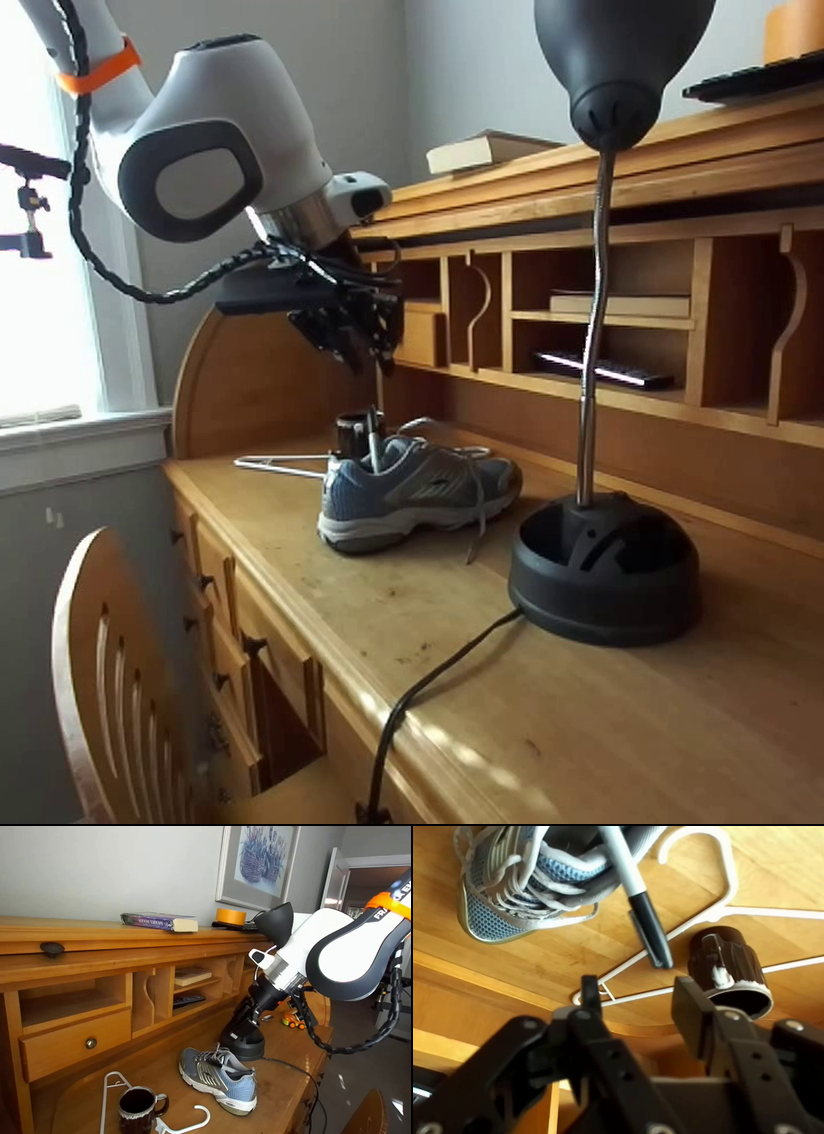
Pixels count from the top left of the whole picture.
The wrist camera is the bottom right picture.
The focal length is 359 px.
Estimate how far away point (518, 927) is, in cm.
31.8
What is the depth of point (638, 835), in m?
0.218
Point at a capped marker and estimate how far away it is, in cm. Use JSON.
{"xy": [618, 847], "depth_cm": 21.1}
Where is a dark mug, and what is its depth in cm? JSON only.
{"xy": [743, 963], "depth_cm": 34.6}
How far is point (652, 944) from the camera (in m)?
0.224
